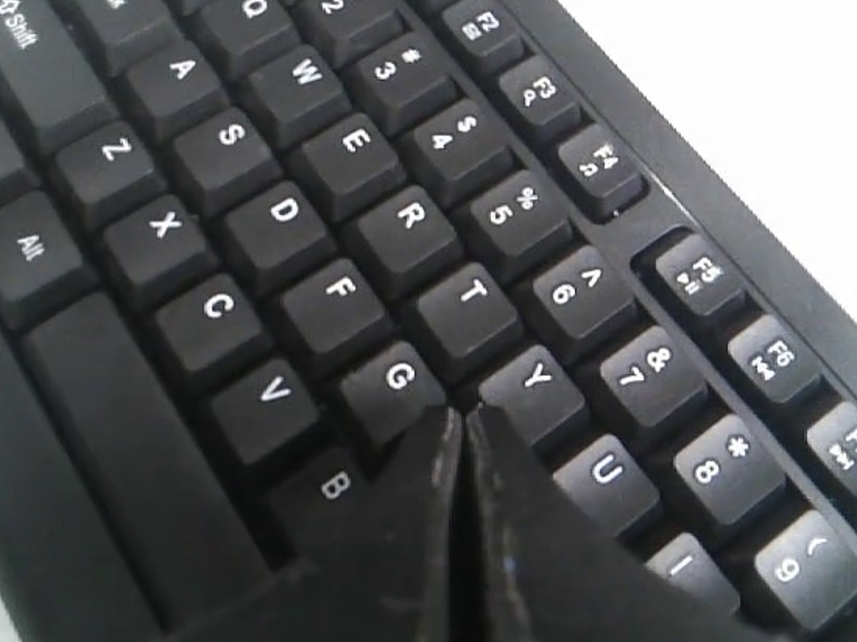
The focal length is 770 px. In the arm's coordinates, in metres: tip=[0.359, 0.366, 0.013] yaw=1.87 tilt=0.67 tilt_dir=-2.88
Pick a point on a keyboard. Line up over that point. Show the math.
Keyboard: pixel (295, 198)
Spot straight below the gripper: (460, 506)
Gap right in the picture ≈ -0.030 m
Gap up in the picture ≈ 0.054 m
Picture right, in the arm's axes = (cos(yaw), sin(yaw)) = (cos(1.87), sin(1.87)) = (-0.295, 0.956)
Picture up, in the arm's axes = (-sin(yaw), cos(yaw)) = (-0.956, -0.295)
Move = gap right · picture right + gap up · picture up = -0.030 · (-0.295, 0.956) + 0.054 · (-0.956, -0.295) = (-0.043, -0.045) m
Goal = tip + move = (0.359, 0.366) + (-0.043, -0.045) = (0.316, 0.321) m
Length of the move = √((-0.043)² + (-0.045)²) = 0.062 m
Lined up before the move (within 0.02 m)? 0.062 ≥ 0.02, so no
